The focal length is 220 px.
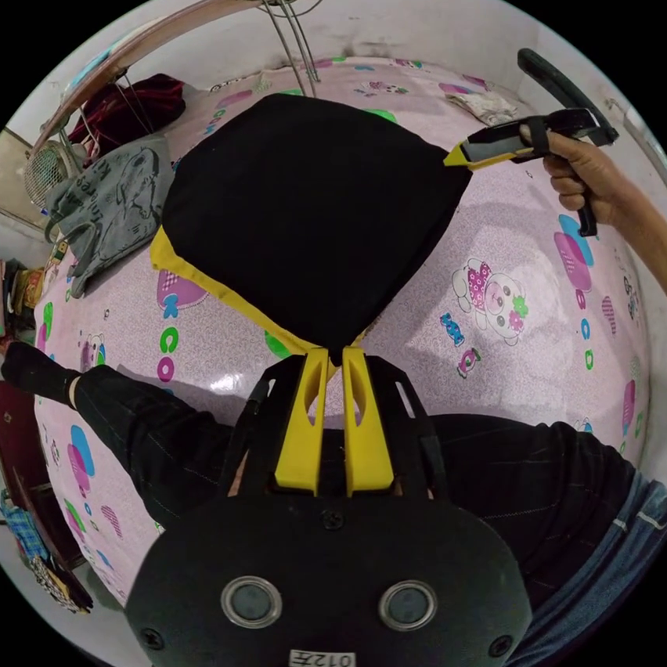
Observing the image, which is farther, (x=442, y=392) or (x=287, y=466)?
(x=442, y=392)

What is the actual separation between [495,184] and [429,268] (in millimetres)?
327

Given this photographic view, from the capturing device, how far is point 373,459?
0.07 meters

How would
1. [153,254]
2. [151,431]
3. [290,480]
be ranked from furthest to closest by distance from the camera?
1. [153,254]
2. [151,431]
3. [290,480]

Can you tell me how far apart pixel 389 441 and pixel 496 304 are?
1.222ft

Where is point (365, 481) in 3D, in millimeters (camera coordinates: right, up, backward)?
(10, -46, -58)

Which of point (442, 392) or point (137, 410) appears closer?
point (137, 410)

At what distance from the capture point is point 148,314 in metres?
0.35

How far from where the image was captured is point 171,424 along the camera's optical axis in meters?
0.20

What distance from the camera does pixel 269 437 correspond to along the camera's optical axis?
0.232 ft

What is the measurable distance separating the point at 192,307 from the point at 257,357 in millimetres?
161

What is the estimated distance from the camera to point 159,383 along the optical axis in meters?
0.33

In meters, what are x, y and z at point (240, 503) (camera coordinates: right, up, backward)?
(-0.025, -0.046, -0.045)

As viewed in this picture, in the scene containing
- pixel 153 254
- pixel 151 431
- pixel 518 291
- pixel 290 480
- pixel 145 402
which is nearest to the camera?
pixel 290 480

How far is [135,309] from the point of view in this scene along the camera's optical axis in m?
0.36

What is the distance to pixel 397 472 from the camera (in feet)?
0.20

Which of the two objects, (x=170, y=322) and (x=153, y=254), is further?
(x=170, y=322)

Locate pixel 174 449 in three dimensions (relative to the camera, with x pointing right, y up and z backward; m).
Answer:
(-0.169, -0.120, -0.174)

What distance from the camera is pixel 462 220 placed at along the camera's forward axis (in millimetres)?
347

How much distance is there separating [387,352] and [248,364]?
21.3 centimetres

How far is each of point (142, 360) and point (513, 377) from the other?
0.69 metres

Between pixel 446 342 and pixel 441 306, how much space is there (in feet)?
0.19

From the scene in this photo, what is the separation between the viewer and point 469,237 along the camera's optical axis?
34.0 centimetres
